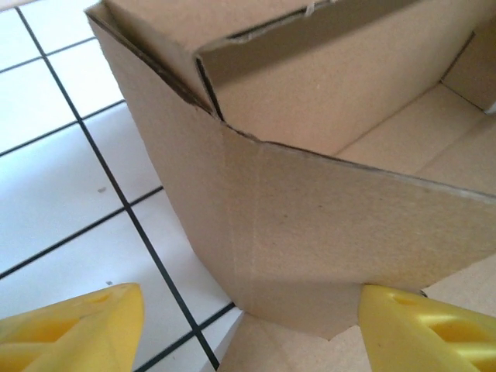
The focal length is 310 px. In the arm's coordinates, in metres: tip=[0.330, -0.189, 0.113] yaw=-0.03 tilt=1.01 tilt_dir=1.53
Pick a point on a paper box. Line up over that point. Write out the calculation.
Paper box: pixel (310, 225)
Spot straight below the gripper: (245, 334)
Error right in the picture ≈ 0.014 m
Error up in the picture ≈ 0.011 m
Picture right, in the arm's axes = (cos(yaw), sin(yaw)) = (cos(-0.03), sin(-0.03)) = (1.000, -0.030)
Picture up, in the arm's axes = (-sin(yaw), cos(yaw)) = (0.030, 1.000)
Move = error right * picture right + error up * picture up = 0.014 * (1.000, -0.030) + 0.011 * (0.030, 1.000) = (0.014, 0.011) m
Goal = tip + move = (0.330, -0.189) + (0.014, 0.011) = (0.344, -0.178) m
Distance to move = sqrt(0.014^2 + 0.011^2) = 0.018 m
Already lined up (within 0.02 m)? 0.018 < 0.02, so yes
